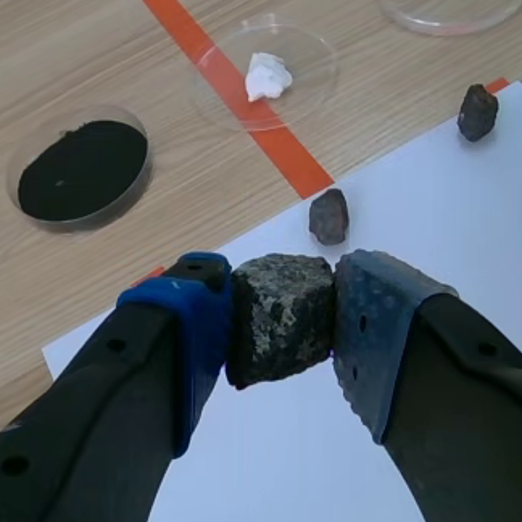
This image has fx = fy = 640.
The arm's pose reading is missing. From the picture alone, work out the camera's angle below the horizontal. about 57 degrees
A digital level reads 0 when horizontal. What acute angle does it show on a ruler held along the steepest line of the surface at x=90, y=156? about 3 degrees
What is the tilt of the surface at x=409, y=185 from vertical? about 89 degrees
